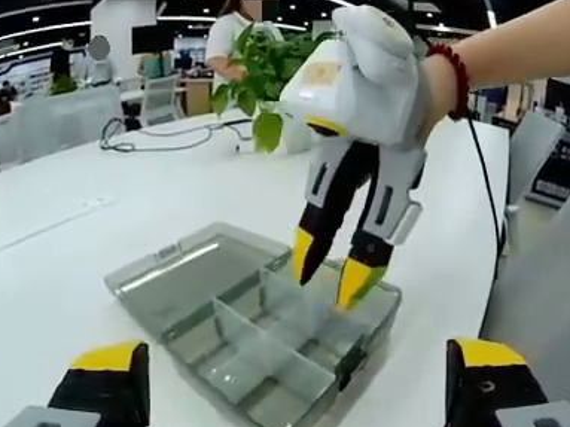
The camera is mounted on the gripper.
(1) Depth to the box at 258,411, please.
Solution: 19.1 centimeters
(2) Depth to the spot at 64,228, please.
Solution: 41.3 centimeters
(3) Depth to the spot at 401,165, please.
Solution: 18.7 centimeters
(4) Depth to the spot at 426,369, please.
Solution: 21.7 centimeters
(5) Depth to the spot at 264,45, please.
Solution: 66.2 centimeters
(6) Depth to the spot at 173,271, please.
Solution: 29.6 centimeters
